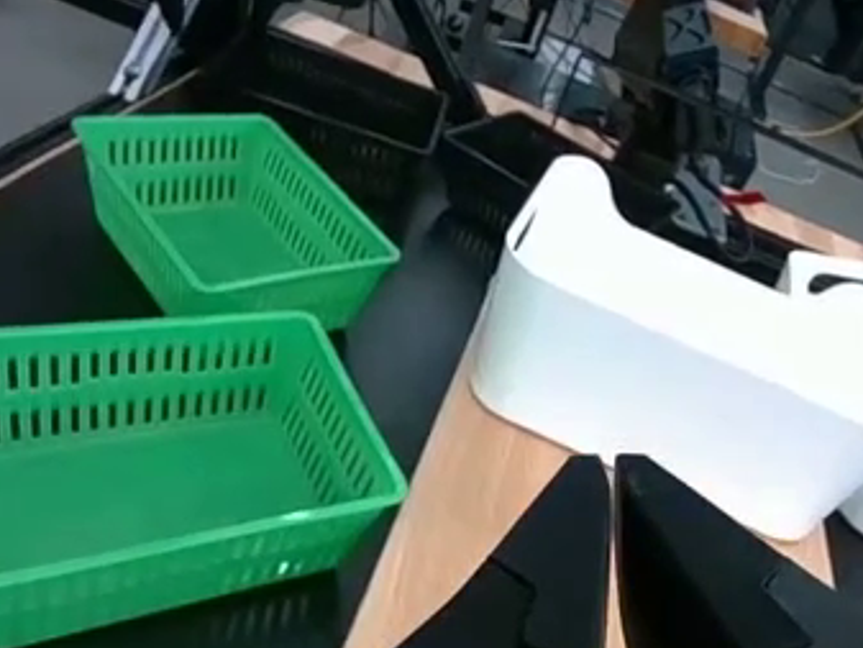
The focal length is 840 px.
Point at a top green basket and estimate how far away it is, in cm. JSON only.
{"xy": [241, 236], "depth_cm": 51.0}
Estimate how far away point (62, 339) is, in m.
0.320
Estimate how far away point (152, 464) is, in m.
0.355
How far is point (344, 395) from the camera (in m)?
0.354
